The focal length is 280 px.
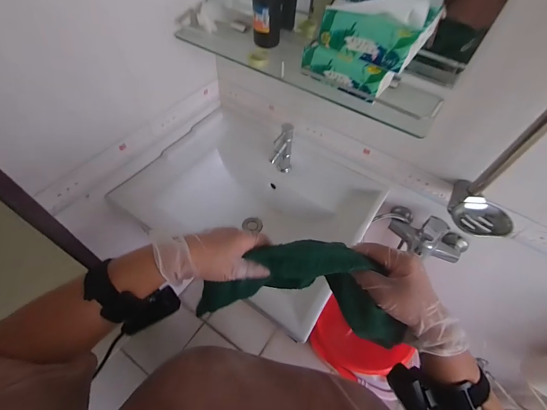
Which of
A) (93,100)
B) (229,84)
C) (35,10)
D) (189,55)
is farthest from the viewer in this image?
(229,84)

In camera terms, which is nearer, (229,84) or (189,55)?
(189,55)

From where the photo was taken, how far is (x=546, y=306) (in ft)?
2.901

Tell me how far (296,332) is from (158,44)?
28.83 inches

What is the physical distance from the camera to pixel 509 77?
44.5 centimetres

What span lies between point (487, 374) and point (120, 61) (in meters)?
1.552

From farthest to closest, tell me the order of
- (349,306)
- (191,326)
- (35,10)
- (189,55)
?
(191,326) → (189,55) → (35,10) → (349,306)

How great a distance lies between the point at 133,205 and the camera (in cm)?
76.2

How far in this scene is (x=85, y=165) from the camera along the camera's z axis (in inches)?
24.87

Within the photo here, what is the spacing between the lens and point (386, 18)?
16.54 inches

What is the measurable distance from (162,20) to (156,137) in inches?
11.01

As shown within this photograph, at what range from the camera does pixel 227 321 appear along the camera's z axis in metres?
1.296

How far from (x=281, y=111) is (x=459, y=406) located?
28.70 inches

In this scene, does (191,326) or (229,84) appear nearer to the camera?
(229,84)

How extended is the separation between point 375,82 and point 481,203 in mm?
329

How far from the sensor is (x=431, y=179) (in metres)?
0.672

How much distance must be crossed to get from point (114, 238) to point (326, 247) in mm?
631

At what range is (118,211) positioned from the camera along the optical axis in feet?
2.424

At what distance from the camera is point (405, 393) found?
32.4 cm

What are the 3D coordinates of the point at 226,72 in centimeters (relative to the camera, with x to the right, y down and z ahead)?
(-14.3, -40.1, 84.0)

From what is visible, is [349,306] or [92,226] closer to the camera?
[349,306]

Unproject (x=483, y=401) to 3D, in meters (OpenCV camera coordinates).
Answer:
(0.224, 0.209, 0.296)

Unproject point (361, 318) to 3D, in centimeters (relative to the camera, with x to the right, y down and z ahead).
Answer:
(11.0, 14.2, 34.7)
